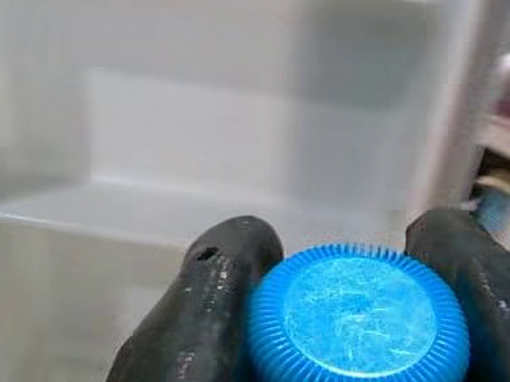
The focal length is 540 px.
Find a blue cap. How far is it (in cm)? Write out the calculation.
Pixel: (360, 348)
Edge pixels: (253, 364), (467, 364)
Size in pixels = 467 − 253 = 214 px
Physical size ≈ 2.7 cm
Depth = focal length × physical size / size in pixels = 540 × 2.7 / 214 = 6.8 cm
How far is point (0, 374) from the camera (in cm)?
51.0
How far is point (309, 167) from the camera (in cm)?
44.0
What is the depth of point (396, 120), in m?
0.403
